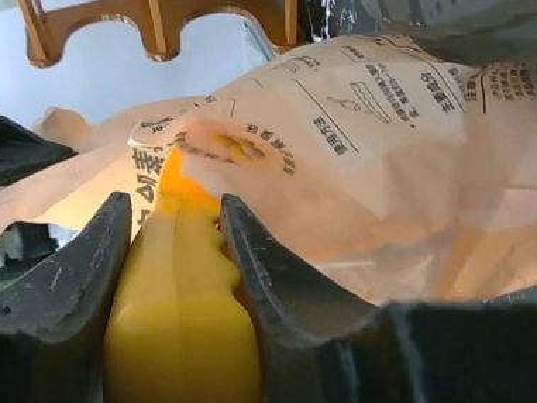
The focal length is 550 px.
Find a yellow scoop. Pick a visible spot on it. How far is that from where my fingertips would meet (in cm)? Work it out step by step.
Where the fingertips would meet: at (180, 202), depth ≈ 14.9 cm
Yellow scoop: at (179, 343), depth ≈ 7.5 cm
Forward = object depth - fingertip depth = 7.5 - 14.9 = -7.4 cm
Right of the fingertips ≈ 0.1 cm
Down from the fingertips ≈ 1.0 cm
Straight-line distance = √(forward² + right² + down²) = √((-7.4)² + 0.1² + 1.0²) = 7.5 cm
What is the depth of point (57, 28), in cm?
66.6
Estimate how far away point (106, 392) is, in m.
0.077
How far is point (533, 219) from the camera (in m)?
0.229
